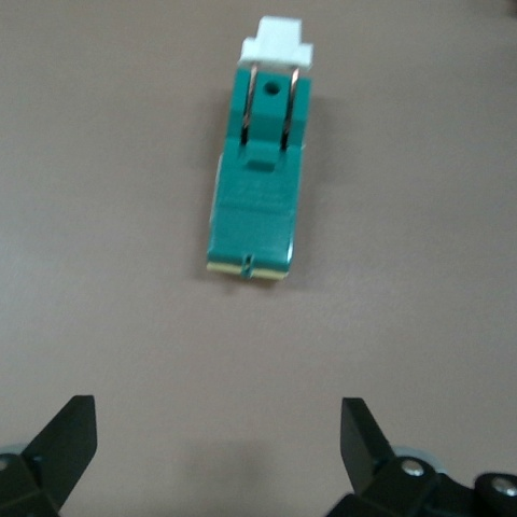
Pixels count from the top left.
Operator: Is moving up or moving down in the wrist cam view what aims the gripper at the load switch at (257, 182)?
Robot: Should be up.
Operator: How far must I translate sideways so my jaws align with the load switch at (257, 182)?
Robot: Around 0.7in right.
